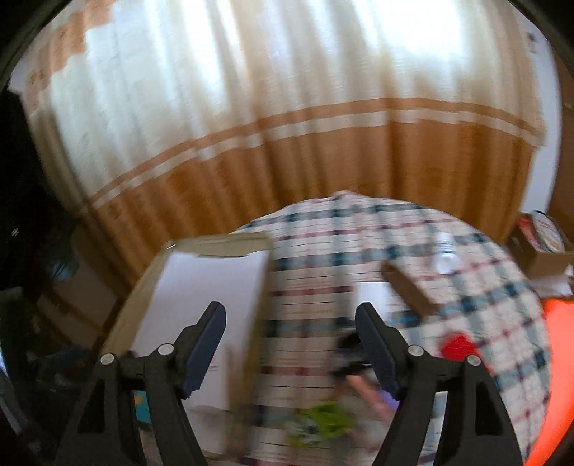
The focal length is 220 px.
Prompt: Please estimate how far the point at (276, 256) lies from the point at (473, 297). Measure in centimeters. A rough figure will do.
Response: They're about 29 cm apart.

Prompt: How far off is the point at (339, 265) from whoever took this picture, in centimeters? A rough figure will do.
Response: The point at (339, 265) sits about 30 cm away.

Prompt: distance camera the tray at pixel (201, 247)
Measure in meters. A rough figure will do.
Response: The tray at pixel (201, 247) sits about 0.35 m away.

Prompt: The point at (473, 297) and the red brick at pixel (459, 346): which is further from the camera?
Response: the point at (473, 297)

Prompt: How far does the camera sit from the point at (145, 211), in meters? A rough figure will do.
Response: 0.68 m or so.

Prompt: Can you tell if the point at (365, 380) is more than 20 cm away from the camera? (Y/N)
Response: N

